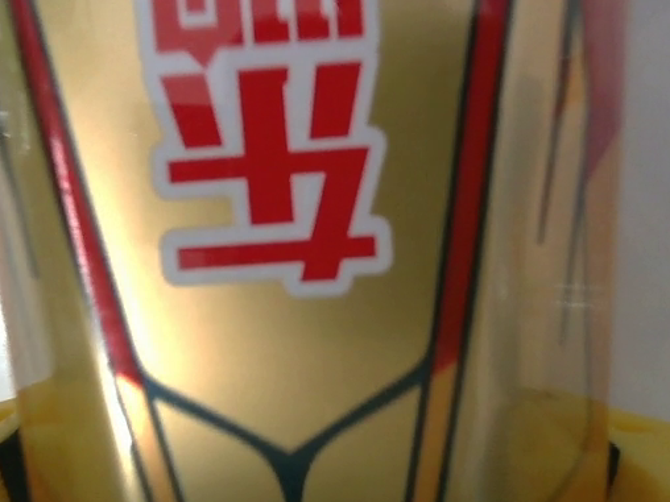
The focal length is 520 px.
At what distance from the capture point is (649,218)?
10.1 centimetres

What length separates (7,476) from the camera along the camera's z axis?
0.072 metres

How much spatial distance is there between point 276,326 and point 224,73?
2.5 cm

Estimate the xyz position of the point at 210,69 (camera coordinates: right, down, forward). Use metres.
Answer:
(-0.011, -0.017, 0.046)

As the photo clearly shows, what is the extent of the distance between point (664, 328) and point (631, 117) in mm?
41

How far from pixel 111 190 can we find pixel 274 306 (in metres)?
0.020

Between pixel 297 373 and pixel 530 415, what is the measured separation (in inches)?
1.06

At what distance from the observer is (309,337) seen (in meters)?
0.053

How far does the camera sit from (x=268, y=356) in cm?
5.3

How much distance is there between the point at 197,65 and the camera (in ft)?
0.150

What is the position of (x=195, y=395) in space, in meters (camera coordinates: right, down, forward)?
(-0.015, 0.015, 0.054)

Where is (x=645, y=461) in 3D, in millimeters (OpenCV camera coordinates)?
(40, 27, 71)

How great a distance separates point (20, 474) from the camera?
0.075 meters

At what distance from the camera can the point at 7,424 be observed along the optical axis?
0.246 ft

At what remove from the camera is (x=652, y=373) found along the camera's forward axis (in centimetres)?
10.5

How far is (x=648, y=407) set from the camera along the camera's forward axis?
0.106 metres
